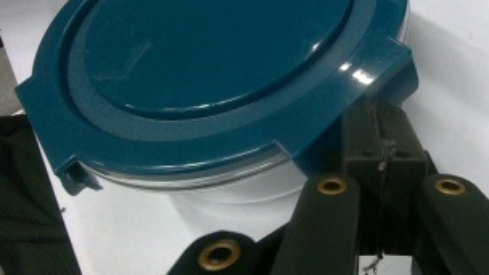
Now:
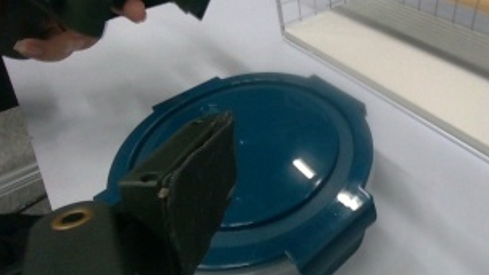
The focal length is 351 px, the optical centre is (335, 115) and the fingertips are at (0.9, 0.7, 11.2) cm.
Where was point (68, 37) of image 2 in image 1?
out of view
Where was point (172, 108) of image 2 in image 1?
out of view
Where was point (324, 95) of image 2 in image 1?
out of view
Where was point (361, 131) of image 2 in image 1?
out of view
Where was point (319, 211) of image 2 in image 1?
[326, 78]
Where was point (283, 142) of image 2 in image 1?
out of view
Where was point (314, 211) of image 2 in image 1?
[319, 78]
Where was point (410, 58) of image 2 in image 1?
out of view
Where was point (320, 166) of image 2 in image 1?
[328, 15]
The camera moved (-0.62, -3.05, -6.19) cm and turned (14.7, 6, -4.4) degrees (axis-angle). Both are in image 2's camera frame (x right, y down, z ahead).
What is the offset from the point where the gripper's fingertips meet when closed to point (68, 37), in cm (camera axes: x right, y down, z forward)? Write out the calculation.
Same point in image 1: out of view, so can't triangulate
Estimated depth ≈ 24.3 cm
Right of the camera ≈ -18.7 cm
Down from the camera ≈ -5.4 cm
Offset = (right, down, depth) − fingertips = (-18.7, -5.4, 24.3) − (0.9, 0.7, 11.2) = (-19.6, -6.1, 13.1) cm
If I closed now, would that point be between the fingertips? no
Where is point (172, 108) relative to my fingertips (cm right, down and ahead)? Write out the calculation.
Same point in image 1: out of view, so can't triangulate
Estimated depth ≈ 22.5 cm
Right of the camera = (x − centre x) × depth / focal length = (172 − 335) × 22.5 / 351 = -10.4 cm
Down from the camera = (y − centre y) × depth / focal length = (108 − 115) × 22.5 / 351 = -0.4 cm
Offset = (right, down, depth) − fingertips = (-10.4, -0.4, 22.5) − (0.9, 0.7, 11.2) = (-11.3, -1.1, 11.3) cm
If I closed now, would that point be between the fingertips? no
